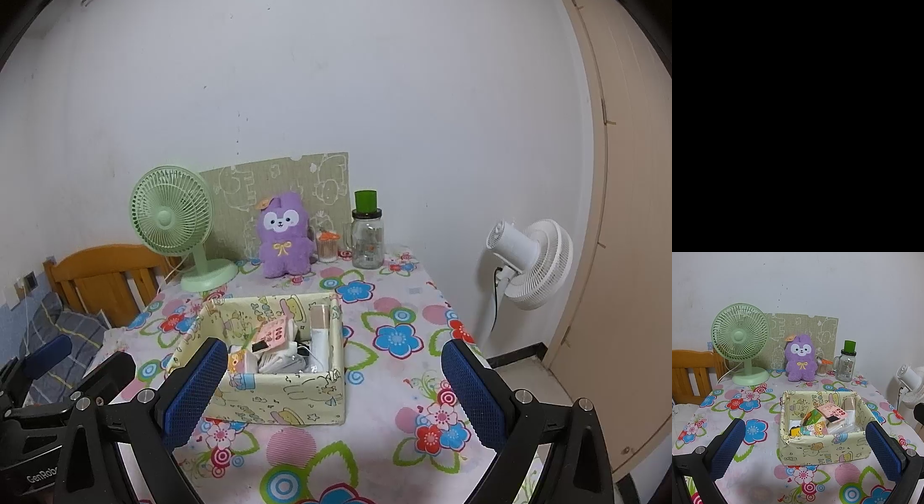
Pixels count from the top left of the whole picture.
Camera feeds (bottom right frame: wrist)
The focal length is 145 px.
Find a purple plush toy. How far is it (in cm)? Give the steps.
Position in the image: (801, 360)
Edge pixels: (785, 359), (815, 357)
Span in pixels = sqrt((815 - 785)^2 + (359 - 357)^2) = 30 px
True span ≈ 13.3 cm
Depth = focal length * true span / span in pixels = 145 * 13.3 / 30 = 64.3 cm
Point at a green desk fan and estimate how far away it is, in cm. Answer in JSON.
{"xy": [741, 345], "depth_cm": 44.6}
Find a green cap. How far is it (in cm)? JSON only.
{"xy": [850, 346], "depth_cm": 59.3}
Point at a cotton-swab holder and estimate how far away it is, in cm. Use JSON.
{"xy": [822, 366], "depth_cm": 66.9}
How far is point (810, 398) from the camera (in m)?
0.357
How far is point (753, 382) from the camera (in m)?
0.564
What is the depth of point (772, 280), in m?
0.550
